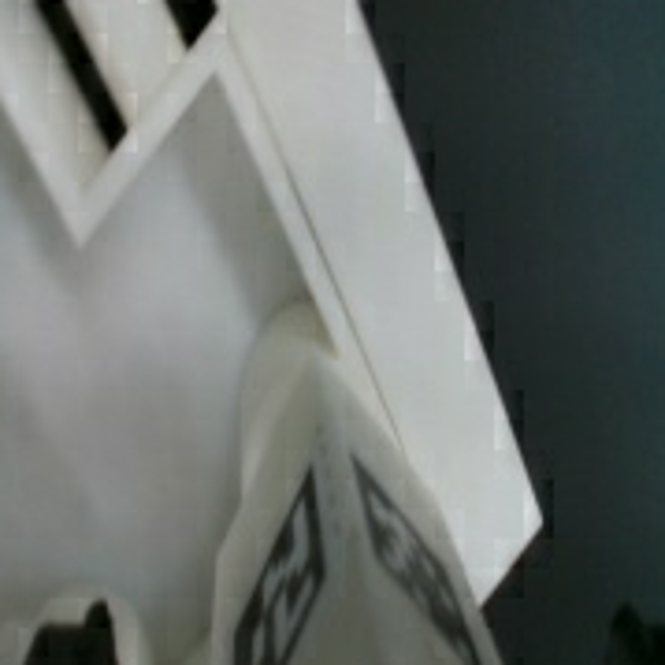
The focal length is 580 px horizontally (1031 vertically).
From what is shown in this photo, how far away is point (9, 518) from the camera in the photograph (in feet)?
0.458

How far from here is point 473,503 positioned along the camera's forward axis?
0.132 meters

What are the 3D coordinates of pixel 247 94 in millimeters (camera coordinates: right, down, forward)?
(-16, -25, 109)

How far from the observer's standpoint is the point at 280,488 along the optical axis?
0.100m

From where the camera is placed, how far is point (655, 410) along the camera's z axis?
168 mm

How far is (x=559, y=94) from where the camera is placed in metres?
0.148

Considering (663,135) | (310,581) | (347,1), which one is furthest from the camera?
(663,135)

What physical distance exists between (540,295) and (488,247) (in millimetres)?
17

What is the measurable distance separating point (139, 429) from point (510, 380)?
3.80 inches

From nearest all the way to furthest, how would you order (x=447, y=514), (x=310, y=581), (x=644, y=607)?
(x=310, y=581), (x=447, y=514), (x=644, y=607)

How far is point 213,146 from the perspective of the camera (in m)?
0.134

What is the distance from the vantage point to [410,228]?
0.388 feet

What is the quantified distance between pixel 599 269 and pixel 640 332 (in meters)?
0.017

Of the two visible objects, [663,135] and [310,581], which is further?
[663,135]

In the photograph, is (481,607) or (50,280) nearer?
(50,280)

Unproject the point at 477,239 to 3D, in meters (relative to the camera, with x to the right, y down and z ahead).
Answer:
(0.037, -0.013, 0.150)

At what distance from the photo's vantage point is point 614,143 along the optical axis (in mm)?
153

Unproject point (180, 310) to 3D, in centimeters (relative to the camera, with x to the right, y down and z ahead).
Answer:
(-3.6, -0.3, 13.9)

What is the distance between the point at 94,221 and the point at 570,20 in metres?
0.113

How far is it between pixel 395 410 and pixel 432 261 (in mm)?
19

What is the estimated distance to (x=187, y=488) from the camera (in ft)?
0.480

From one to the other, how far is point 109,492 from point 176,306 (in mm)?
31

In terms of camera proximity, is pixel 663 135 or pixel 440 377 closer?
pixel 440 377
